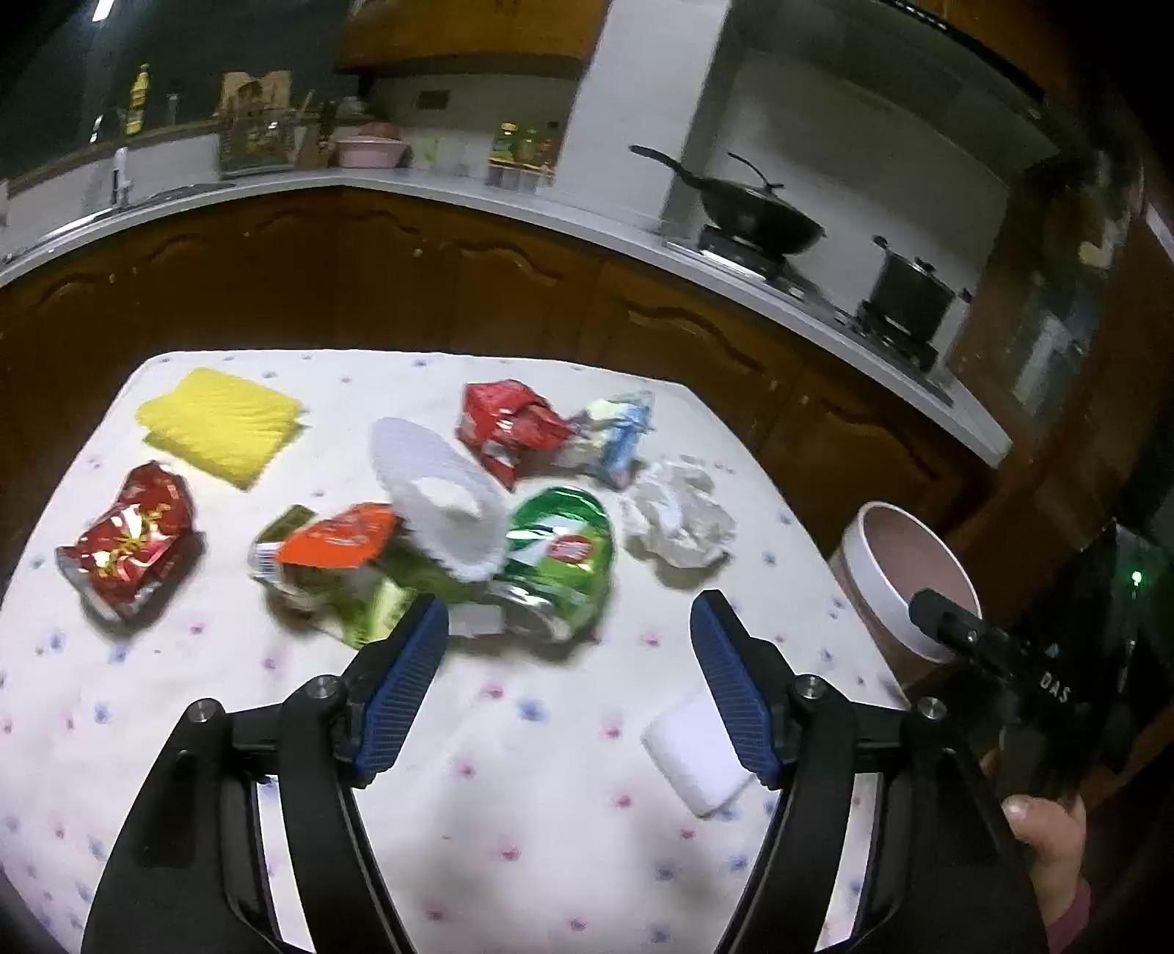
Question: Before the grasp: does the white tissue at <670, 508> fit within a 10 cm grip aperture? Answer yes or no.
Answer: Yes

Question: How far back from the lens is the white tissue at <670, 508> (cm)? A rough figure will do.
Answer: 28 cm

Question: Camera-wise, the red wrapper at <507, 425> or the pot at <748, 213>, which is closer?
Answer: The red wrapper

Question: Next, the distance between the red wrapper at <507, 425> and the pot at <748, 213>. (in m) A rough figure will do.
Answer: 0.89 m

